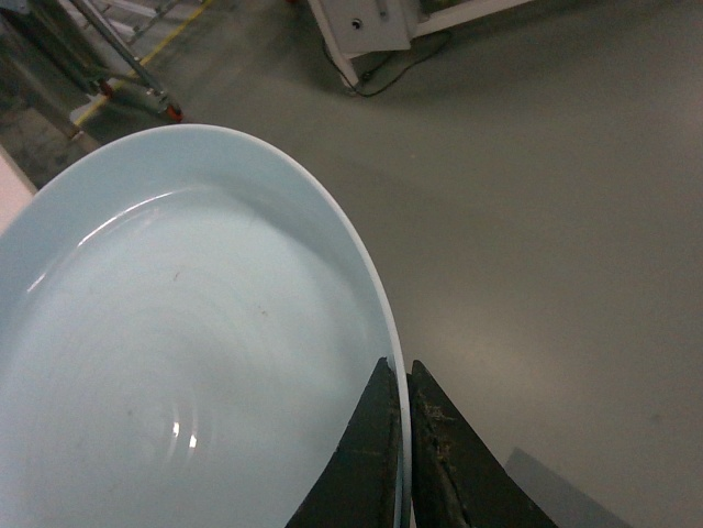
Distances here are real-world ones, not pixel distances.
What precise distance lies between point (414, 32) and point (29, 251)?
1530 millimetres

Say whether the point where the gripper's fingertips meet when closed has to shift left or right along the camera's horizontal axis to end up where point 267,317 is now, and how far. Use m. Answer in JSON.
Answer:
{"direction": "left", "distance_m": 0.035}

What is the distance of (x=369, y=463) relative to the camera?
0.222 ft

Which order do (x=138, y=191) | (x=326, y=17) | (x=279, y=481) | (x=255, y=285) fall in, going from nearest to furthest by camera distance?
(x=279, y=481) → (x=255, y=285) → (x=138, y=191) → (x=326, y=17)

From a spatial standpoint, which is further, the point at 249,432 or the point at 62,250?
the point at 62,250

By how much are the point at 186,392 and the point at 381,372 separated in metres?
0.071

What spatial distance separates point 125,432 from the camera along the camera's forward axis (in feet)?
0.432

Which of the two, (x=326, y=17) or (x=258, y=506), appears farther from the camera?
(x=326, y=17)

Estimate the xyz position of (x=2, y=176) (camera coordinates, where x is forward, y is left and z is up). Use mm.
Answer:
(529, 431, 117)

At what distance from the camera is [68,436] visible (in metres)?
0.138

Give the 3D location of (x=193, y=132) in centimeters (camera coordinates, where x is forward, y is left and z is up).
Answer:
(13.6, 5.1, 4.4)

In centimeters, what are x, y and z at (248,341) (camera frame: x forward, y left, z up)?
(12.6, 3.2, -2.0)

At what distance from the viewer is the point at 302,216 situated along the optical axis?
0.414 ft

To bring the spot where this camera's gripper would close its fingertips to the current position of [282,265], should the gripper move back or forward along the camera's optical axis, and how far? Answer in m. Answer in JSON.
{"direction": "forward", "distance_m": 0.027}

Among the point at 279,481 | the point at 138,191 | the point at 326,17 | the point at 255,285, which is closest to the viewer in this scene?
the point at 279,481

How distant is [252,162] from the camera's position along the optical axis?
12.9 cm

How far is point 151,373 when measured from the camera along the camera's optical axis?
0.444ft

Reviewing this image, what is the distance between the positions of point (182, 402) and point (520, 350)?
0.970 m

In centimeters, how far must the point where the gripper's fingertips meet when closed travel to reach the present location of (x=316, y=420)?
2.5

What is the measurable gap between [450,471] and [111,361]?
12.1 centimetres

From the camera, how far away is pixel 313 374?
115 mm

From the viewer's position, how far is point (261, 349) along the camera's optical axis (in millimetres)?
124

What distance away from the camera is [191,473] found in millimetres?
119

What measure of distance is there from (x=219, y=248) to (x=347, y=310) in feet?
0.169

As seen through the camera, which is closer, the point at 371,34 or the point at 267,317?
the point at 267,317

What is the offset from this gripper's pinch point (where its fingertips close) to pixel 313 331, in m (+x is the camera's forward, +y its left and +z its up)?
(0.018, 0.021, 0.007)

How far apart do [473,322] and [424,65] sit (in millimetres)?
1039
